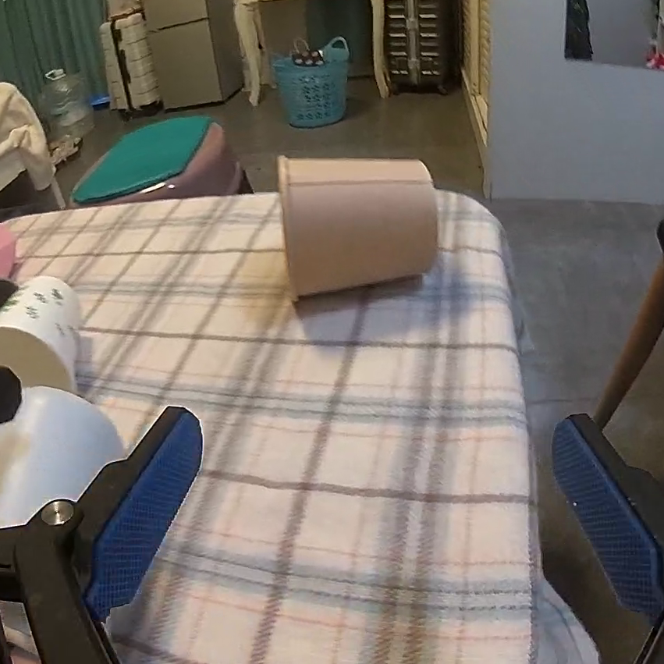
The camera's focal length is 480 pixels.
**Question:** Approaching the leaf-print white cup seen at x=30, y=336 to sweep it apart from the tan cup seen at x=360, y=220: come at it from the left or right, in camera terms?
**Answer:** right

**Question:** To crop away whatever lies beyond the plain white cup seen at x=43, y=456, on the side opposite the tan cup seen at x=360, y=220, which edge of the image would you trim, right or left?
**Answer:** left

**Question:** Which of the image's two halves, left or right, should you print if you want the leaf-print white cup seen at x=30, y=336 in the print?
**Answer:** left

**Question:** Scanning upward from the bottom edge of the image, which of the plain white cup seen at x=43, y=456 or the leaf-print white cup seen at x=30, y=336 do you hit first?
**Answer:** the plain white cup

